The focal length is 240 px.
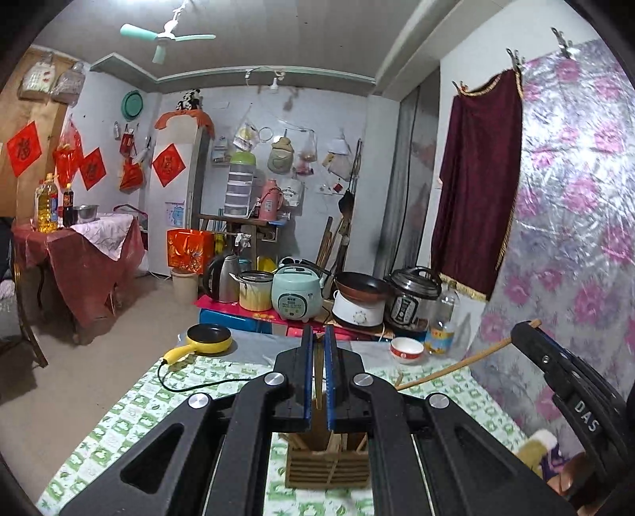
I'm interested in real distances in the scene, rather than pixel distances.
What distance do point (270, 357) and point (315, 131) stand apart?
7.419 ft

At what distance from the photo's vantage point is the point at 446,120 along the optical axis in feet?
3.555

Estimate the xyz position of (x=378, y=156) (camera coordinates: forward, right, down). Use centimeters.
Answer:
(212.7, 57.1, -110.4)

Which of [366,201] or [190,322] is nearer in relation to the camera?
[190,322]

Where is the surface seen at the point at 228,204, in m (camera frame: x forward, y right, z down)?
(2.051, -0.814, -0.602)

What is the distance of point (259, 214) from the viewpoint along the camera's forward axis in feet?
6.976

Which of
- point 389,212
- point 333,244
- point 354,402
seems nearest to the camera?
point 354,402

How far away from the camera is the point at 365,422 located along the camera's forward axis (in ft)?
0.209

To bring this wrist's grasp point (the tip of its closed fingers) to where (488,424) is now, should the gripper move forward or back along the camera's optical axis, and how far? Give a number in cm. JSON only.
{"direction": "forward", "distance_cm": 29.1}

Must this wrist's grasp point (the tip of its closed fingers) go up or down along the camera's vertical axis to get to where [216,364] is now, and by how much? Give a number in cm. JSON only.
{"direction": "down", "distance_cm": 23.2}

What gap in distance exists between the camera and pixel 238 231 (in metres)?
2.119

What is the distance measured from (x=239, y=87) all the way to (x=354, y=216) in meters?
1.944

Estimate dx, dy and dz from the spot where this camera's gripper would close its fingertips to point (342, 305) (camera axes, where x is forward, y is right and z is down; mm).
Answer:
(868, 97, 110)

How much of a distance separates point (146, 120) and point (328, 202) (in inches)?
96.76

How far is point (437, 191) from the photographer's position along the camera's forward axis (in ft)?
3.999

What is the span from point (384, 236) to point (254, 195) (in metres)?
1.329

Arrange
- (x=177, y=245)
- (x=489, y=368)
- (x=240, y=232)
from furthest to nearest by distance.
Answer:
1. (x=240, y=232)
2. (x=177, y=245)
3. (x=489, y=368)

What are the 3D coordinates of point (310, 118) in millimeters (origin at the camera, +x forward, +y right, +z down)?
(2175, -89, -1573)

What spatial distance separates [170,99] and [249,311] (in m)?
2.850

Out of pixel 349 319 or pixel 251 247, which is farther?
pixel 251 247

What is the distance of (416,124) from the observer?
1.778 m

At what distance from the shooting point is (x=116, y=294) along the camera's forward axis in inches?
56.95

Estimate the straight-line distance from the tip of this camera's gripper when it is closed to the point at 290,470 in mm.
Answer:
305

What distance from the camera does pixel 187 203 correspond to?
6.858ft

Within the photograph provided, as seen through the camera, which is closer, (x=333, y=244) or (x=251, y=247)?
(x=251, y=247)

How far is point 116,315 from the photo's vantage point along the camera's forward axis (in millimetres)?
1413

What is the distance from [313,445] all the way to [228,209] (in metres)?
2.092
